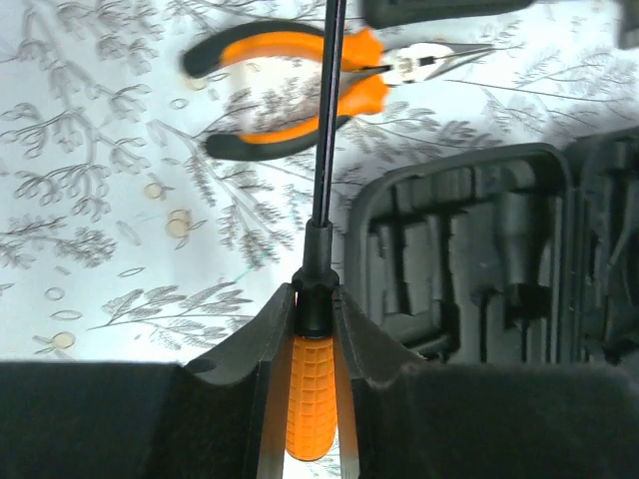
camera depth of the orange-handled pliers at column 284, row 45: 17 cm
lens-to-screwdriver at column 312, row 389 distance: 15 cm
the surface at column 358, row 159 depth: 21 cm
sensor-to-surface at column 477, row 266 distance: 23 cm
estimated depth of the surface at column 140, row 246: 18 cm
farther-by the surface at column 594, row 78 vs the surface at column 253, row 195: 7 cm
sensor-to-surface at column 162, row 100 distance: 17 cm
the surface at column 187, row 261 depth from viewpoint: 19 cm
